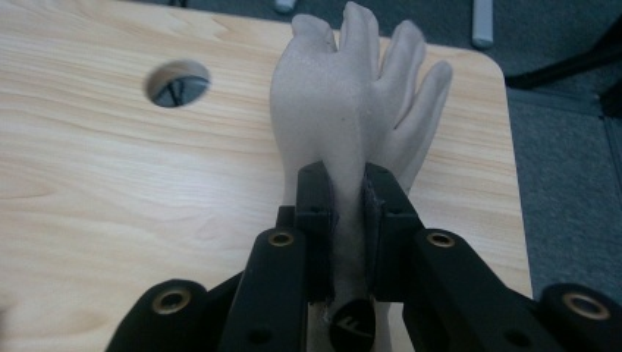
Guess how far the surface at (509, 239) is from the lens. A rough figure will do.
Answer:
19 cm
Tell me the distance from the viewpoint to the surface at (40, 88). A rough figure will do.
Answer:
24 cm
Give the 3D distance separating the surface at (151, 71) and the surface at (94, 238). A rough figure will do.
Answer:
14 cm
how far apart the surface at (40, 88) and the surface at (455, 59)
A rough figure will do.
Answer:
33 cm
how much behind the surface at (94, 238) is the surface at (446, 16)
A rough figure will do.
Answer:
105 cm
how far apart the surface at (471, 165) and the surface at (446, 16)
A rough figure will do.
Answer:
126 cm
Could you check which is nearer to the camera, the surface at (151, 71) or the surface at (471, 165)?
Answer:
the surface at (471, 165)
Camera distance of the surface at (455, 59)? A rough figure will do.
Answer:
26 cm
